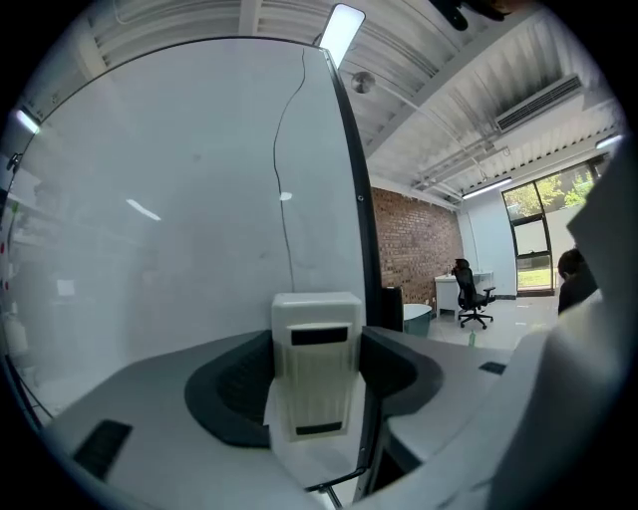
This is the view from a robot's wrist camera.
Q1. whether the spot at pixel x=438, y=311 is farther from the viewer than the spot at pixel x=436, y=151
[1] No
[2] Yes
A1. [2]

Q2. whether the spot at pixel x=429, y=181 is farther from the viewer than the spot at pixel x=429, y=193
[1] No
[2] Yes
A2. [1]

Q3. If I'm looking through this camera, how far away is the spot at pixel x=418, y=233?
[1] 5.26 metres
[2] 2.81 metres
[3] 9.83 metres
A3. [2]

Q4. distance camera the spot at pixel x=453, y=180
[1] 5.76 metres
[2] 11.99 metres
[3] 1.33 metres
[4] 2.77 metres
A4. [4]

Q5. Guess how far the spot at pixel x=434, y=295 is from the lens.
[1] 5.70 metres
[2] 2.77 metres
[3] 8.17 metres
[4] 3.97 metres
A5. [2]

